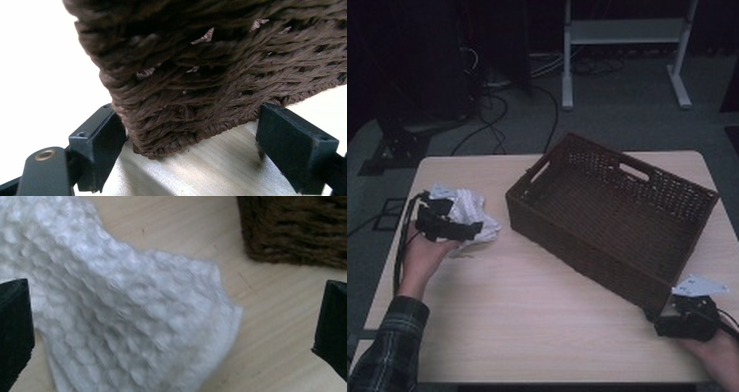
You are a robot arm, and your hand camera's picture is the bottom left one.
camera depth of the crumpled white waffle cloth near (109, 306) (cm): 14
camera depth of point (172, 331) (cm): 14
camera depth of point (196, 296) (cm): 14
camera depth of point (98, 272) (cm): 14
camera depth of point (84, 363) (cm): 15
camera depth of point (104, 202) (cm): 22
